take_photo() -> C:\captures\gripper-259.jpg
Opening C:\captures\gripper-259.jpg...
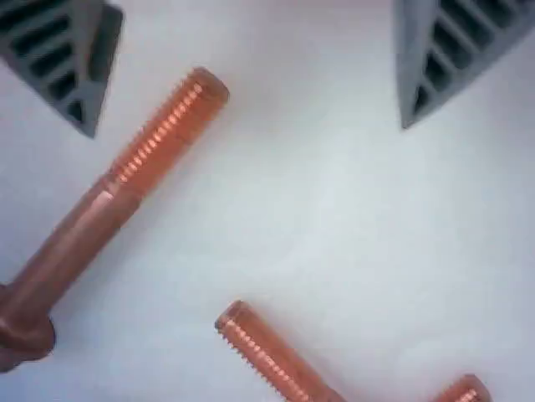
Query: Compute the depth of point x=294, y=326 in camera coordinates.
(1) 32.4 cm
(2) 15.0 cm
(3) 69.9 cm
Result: 2
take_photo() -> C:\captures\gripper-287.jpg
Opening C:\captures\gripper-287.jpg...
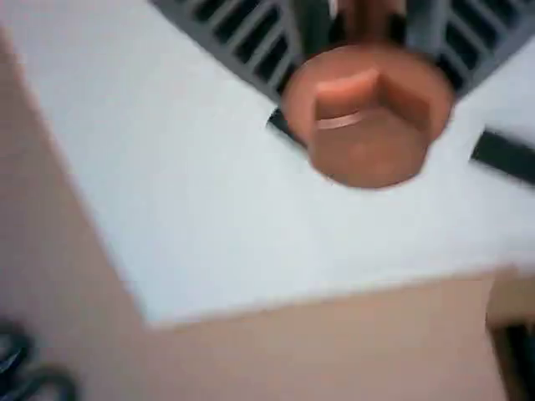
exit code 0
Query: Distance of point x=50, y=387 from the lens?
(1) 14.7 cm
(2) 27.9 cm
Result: 2
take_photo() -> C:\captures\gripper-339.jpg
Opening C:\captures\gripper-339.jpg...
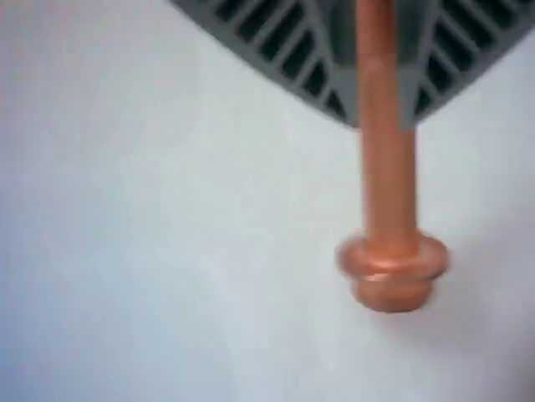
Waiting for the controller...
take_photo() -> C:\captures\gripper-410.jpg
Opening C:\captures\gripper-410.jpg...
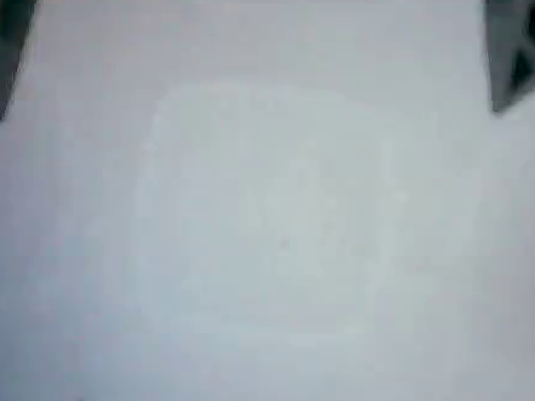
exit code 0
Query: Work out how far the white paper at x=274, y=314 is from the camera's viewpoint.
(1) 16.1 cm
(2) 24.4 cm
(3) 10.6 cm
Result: 2
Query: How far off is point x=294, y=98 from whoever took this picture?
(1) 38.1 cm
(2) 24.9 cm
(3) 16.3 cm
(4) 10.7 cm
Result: 2
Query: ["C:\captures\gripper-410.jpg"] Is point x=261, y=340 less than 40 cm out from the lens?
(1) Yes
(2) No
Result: 1
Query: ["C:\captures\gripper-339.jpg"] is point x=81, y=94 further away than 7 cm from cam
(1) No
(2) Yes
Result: 2
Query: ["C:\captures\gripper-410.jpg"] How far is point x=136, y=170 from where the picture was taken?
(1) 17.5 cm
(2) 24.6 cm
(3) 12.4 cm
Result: 2
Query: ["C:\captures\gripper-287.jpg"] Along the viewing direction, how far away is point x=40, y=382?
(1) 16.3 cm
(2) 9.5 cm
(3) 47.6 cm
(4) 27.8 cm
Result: 4
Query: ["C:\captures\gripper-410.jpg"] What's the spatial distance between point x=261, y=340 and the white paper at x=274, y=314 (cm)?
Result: 1.3 cm
